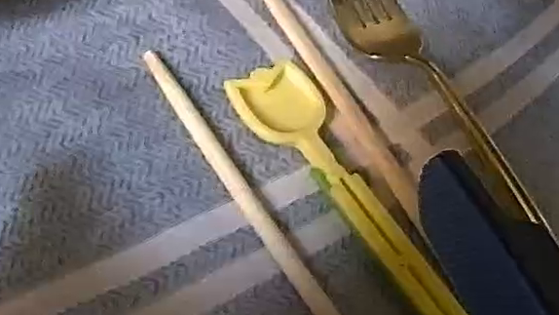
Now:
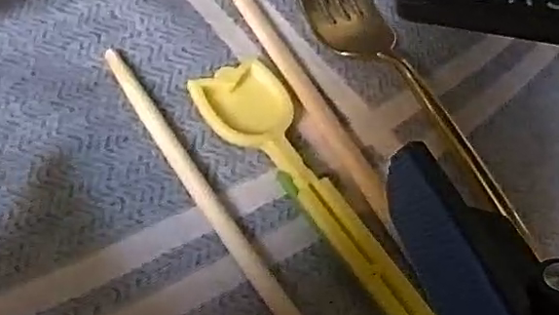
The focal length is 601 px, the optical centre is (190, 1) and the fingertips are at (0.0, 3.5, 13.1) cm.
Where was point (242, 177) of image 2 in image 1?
[276, 173]
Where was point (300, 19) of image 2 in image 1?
[331, 24]
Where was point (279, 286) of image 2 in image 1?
[312, 277]
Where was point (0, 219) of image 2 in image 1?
[42, 213]
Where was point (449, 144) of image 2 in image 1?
[476, 145]
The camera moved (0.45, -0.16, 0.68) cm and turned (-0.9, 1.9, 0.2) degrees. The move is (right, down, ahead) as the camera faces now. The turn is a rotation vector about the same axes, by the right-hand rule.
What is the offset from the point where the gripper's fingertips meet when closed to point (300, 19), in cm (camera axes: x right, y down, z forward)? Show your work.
Match in image 1: (331, 24)
Lens distortion: small
With the camera's turn undone = (331, 24) rotated by (0.9, -1.9, -0.2) degrees = (310, 14)
Disparity in x = 310 − 300 = 10 px
Pixels from centre = 310 − 190 = 120 px
Depth = (focal length × move right − pixels from centre × move ahead) ÷ disparity = (601 × 0.45 − 120 × 0.68) ÷ 10 = (270.45 − 81.6) ÷ 10 = 188.85 ÷ 10 = 18.9 cm
Right of the camera = (x − centre x) × depth ÷ focal length = (300 − 190) × 18.9 ÷ 601 = 3.5 cm
Down from the camera = (y − centre y) × depth ÷ focal length = (19 − 1) × 18.9 ÷ 601 = 0.6 cm
From the fingertips = (right, down, depth) − fingertips = (3.5, 0.6, 18.9) − (0.0, 3.5, 13.1) = (3.5, -2.9, 5.8) cm
Between the fingers? no
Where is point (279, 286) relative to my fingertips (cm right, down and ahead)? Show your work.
Match in image 1: (312, 277)
Lens distortion: noticeable, but triangulation still works here
With the camera's turn undone = (312, 277) rotated by (0.9, -1.9, -0.2) degrees = (292, 264)
Disparity in y = 264 − 286 = -22 px
Pixels from centre = 264 − 1 = 263 px
Depth = (focal length × move down − pixels from centre × move ahead) ÷ disparity = (601 × (-0.16) − 263 × 0.68) ÷ (-22) = (-96.16 − 178.84) ÷ (-22) = -275 ÷ (-22) = 12.5 cm
Right of the camera ≈ 2.0 cm
Down from the camera ≈ 6.5 cm
From the fingertips = (right, down, depth) − fingertips = (2.0, 6.5, 12.5) − (0.0, 3.5, 13.1) = (2.0, 3.0, -0.6) cm
Between the fingers? no
